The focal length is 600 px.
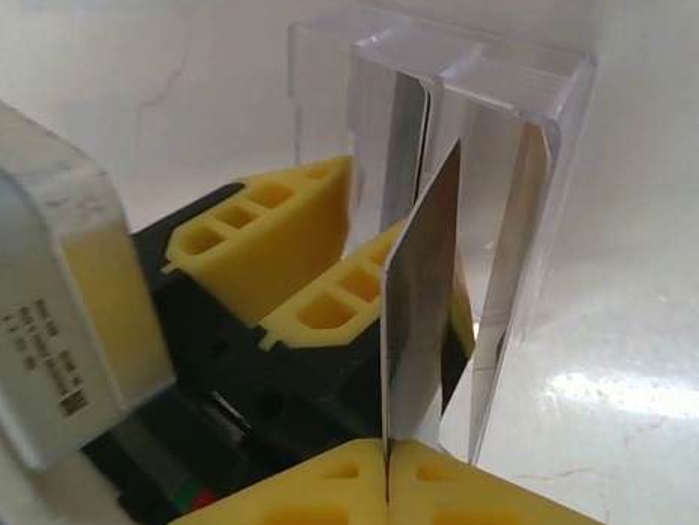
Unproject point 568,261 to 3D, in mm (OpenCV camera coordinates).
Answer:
(71, 0, 190)

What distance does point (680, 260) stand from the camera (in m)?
0.16

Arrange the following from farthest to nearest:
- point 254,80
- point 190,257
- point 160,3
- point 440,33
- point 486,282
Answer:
1. point 160,3
2. point 254,80
3. point 486,282
4. point 440,33
5. point 190,257

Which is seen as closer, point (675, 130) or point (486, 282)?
point (675, 130)

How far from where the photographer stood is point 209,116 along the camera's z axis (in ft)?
1.01

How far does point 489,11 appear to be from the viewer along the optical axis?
18.0 centimetres

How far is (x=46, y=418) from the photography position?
8.5 centimetres

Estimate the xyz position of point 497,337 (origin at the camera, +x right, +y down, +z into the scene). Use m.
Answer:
(0.056, 0.028, 0.221)

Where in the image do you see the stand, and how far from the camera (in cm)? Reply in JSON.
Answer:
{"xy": [506, 92], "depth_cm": 17.0}

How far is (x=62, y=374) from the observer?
0.08 metres

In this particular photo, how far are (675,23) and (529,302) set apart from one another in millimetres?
99

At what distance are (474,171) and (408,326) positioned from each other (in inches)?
4.49

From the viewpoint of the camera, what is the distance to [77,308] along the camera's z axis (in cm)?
8.2

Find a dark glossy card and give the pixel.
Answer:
(415,303)

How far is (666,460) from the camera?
7.42 inches

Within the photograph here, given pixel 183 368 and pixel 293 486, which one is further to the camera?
pixel 183 368

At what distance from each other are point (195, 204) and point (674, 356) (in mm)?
149

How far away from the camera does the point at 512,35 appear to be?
17.7 centimetres
